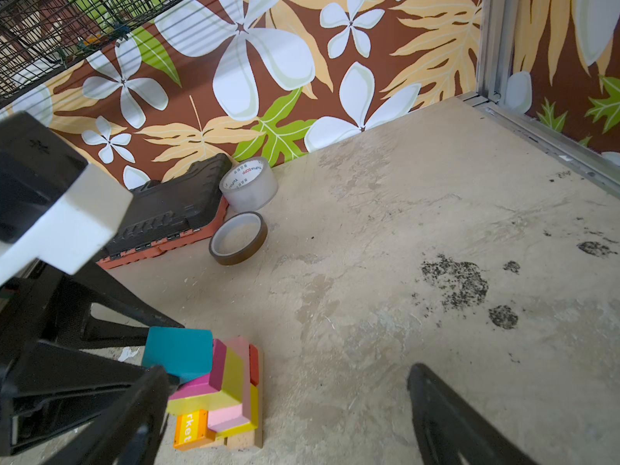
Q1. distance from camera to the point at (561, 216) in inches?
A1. 10.5 inches

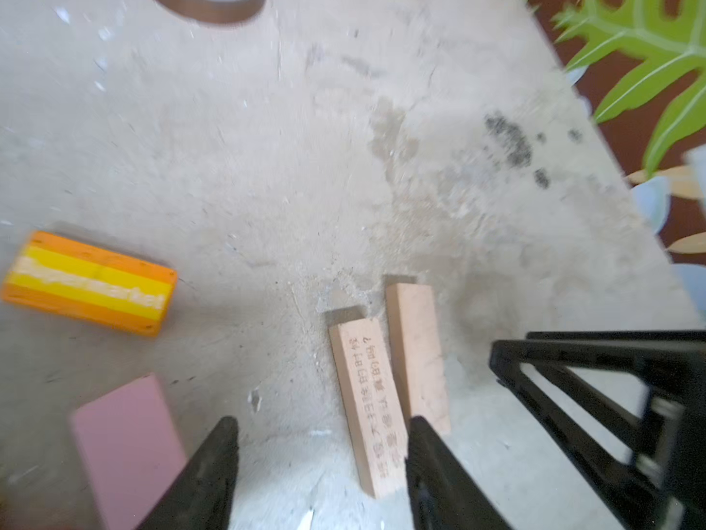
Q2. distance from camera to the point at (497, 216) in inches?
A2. 10.7 inches

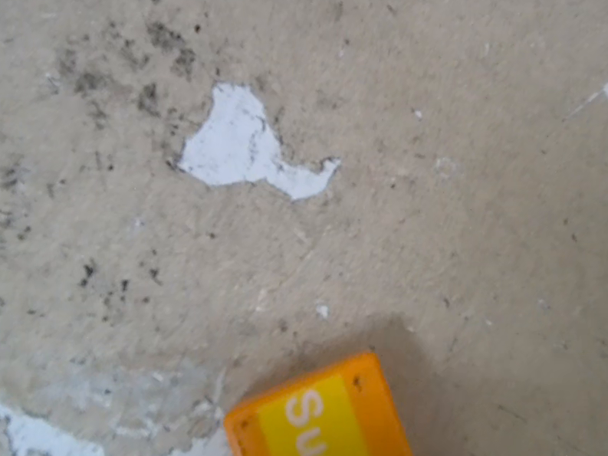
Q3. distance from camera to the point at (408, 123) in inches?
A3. 4.5 inches

